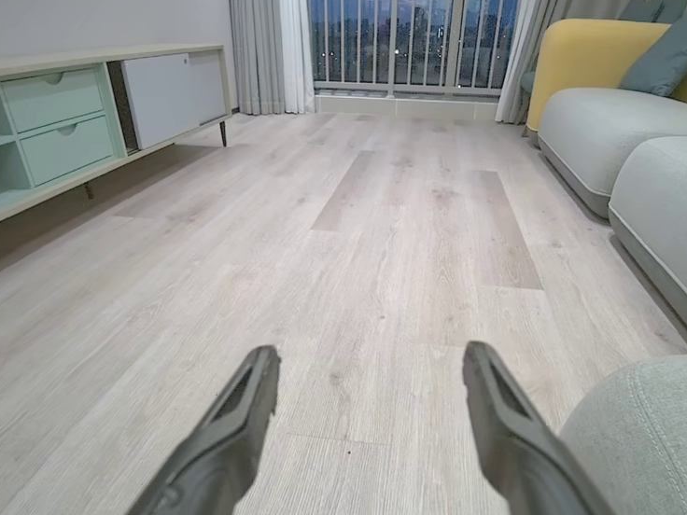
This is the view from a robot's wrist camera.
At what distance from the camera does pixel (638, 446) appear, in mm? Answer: Maybe 370 millimetres.
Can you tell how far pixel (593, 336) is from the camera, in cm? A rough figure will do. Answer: Approximately 108 centimetres.
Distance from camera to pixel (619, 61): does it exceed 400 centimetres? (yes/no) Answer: no
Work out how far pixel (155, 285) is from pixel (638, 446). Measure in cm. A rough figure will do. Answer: Looks like 124 centimetres.
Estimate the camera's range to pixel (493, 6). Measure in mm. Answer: Close to 3762 millimetres.
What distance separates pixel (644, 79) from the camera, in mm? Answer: About 2342 millimetres.
